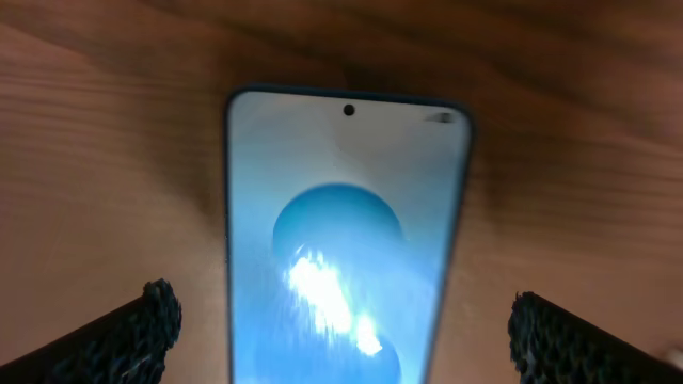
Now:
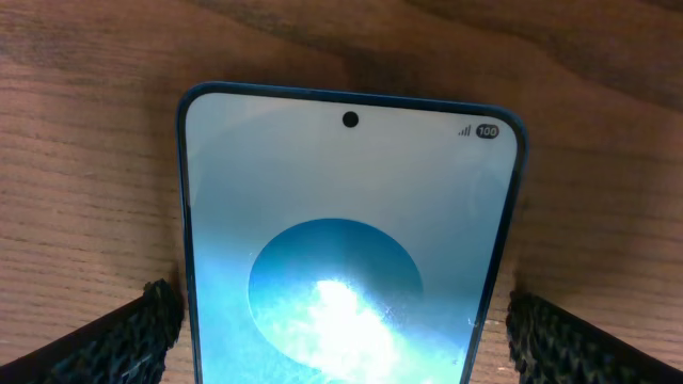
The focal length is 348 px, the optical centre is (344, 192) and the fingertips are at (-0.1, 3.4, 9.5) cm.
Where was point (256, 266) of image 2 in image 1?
[279, 222]
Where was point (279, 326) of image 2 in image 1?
[292, 283]
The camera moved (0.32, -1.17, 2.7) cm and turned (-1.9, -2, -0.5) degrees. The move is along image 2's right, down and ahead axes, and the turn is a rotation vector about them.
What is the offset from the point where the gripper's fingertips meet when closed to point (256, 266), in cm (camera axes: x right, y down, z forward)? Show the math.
Match in image 1: (279, 222)
Lens distortion: small
Corrected for the turn = (279, 222) rotated by (1.9, 2, 0.5) degrees = (291, 210)
Parallax in y = 210 - 266 = -56 px
Pixels from centre = 210 - 192 = 18 px
Depth = (focal length * move down - pixels from centre * move ahead) / parallax = (348 * (-1.17) - 18 * 2.7) / (-56) = (-407.16 - 48.6) / (-56) = -455.76 / (-56) = 8.1 cm
Right of the camera = (x - centre x) * depth / focal length = (256 - 344) * 8.1 / 348 = -2.0 cm
Down from the camera = (y - centre y) * depth / focal length = (266 - 192) * 8.1 / 348 = 1.7 cm
Offset = (right, down, depth) - fingertips = (-2.0, 1.7, 8.1) - (-0.1, 3.4, 9.5) = (-1.9, -1.7, -1.4) cm
Between the fingers? no
